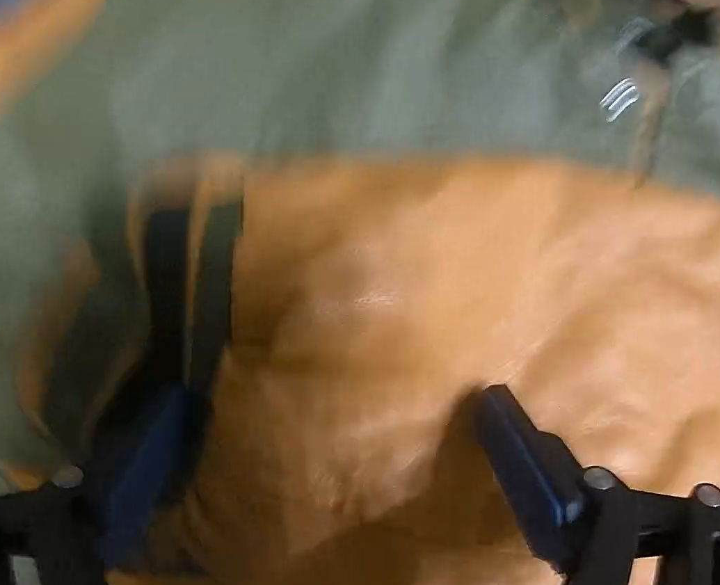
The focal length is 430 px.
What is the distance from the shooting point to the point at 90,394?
10.8 centimetres

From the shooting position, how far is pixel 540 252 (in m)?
0.110

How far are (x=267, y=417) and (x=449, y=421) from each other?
0.138 feet

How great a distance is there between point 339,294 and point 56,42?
7.20 inches

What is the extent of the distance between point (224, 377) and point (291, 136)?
7.9 cm

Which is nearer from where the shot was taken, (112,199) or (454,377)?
(454,377)

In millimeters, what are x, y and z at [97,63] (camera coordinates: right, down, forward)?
(-105, -92, 133)

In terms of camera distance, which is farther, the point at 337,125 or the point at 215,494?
the point at 337,125

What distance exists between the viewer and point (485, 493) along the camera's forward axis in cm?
9.4

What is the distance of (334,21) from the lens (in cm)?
14.6

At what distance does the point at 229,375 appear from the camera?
96 mm

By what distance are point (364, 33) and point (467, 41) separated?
4.2 cm

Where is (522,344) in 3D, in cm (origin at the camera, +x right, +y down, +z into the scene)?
(4.2, 1.4, 10.6)

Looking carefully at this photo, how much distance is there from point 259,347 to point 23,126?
13.9 centimetres

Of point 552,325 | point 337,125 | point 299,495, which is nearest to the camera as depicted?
point 299,495

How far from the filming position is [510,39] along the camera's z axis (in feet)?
0.493

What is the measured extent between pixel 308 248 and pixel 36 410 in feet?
0.334

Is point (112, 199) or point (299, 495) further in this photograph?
point (112, 199)

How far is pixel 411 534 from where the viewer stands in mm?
91

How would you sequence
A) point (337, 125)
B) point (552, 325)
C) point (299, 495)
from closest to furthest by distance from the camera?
1. point (299, 495)
2. point (552, 325)
3. point (337, 125)

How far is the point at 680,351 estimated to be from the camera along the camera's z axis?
0.108 metres

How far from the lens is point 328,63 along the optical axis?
0.461ft

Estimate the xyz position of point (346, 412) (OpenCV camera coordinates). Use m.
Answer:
(-0.003, 0.026, 0.089)
